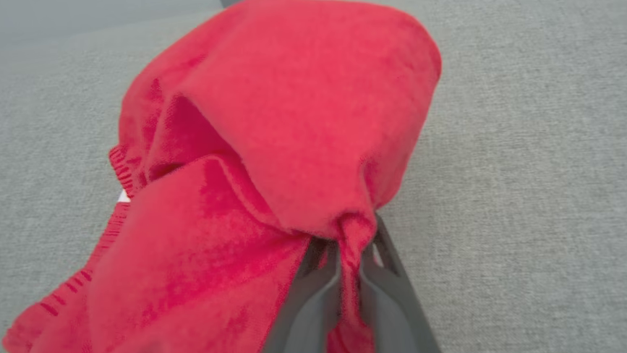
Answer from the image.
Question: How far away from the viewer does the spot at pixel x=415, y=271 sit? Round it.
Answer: 15 centimeters

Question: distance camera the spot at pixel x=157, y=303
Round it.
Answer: 10 centimeters

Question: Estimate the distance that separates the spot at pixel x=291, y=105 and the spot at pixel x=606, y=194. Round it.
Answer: 15 centimeters

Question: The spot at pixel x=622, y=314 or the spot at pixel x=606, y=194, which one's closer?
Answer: the spot at pixel x=622, y=314

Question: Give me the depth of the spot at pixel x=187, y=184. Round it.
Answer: 11 centimeters

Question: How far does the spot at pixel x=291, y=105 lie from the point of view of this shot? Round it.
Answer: 9 centimeters

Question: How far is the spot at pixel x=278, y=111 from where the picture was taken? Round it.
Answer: 9 centimeters

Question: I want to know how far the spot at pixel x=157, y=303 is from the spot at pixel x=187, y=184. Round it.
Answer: 3 centimeters

